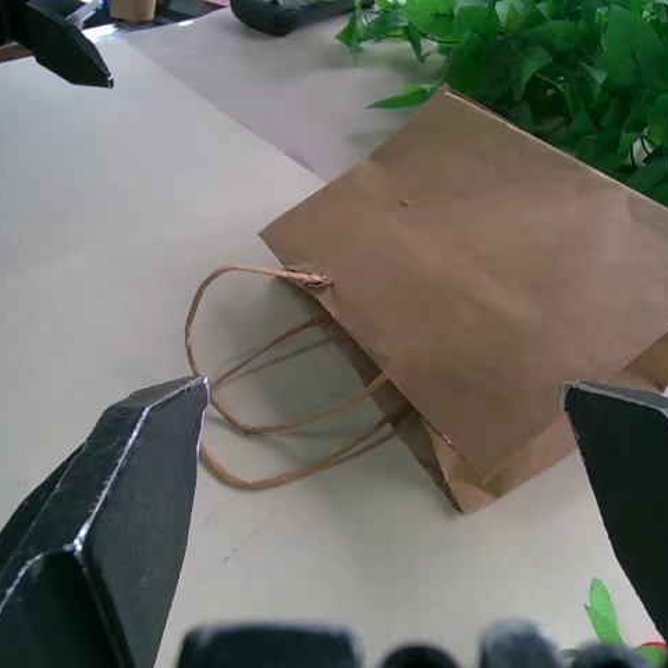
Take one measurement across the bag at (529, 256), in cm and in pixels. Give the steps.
Physical size ≈ 15.7 cm
Opposite edges: (368, 385), (621, 184)
Apparent size = √((621 - 368)² + (385 - 184)²) = 323 px
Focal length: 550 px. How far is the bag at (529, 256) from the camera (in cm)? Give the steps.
Depth = focal length · physical size / apparent size = 550 · 15.7 / 323 = 26.7 cm
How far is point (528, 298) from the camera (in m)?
0.245
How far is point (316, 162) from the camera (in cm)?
43.7
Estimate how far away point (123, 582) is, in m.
0.064
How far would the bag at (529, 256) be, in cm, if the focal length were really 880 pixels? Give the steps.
Depth = focal length · physical size / apparent size = 880 · 15.7 / 323 = 42.8 cm
